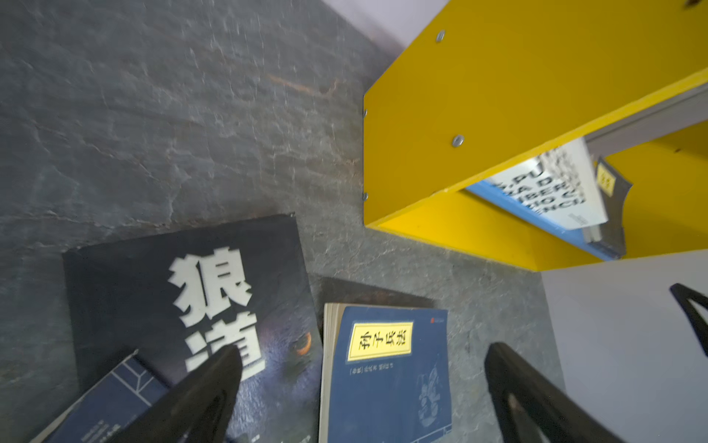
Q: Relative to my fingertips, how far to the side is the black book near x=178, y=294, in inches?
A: left 5 in
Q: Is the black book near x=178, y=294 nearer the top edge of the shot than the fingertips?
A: yes
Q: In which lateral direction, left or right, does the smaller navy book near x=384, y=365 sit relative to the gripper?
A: right
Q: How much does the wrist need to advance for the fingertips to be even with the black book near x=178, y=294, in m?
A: 0.07 m
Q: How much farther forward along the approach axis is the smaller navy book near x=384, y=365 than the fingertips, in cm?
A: 10 cm
